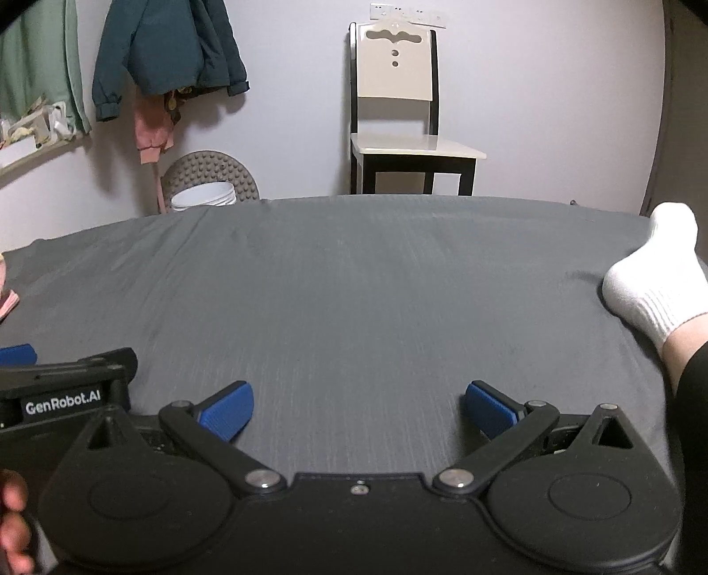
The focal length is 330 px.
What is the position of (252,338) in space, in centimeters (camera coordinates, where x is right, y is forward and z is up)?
(-5.6, 16.6, -1.5)

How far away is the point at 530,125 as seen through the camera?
130.7 cm

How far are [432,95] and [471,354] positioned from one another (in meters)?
1.362

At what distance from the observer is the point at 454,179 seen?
142.4 centimetres

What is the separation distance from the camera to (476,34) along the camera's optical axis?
1.027 meters

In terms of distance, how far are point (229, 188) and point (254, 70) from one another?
1.784 feet

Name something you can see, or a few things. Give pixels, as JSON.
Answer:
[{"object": "white ribbed sock", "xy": [651, 279]}]

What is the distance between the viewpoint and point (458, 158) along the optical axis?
976 mm

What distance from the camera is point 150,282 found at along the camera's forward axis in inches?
8.27

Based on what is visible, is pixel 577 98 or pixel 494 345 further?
pixel 577 98

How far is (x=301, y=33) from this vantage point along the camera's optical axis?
0.994 meters

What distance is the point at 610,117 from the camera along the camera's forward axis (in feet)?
4.102

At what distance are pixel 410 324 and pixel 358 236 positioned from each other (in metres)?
0.105

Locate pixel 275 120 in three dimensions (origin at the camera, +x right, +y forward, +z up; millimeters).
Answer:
(-359, 1222, 801)

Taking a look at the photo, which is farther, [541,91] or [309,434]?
[541,91]

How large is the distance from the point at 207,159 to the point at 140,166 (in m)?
0.331

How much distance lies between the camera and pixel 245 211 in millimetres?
303

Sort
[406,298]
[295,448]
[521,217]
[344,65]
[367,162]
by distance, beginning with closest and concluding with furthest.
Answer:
1. [295,448]
2. [406,298]
3. [521,217]
4. [367,162]
5. [344,65]
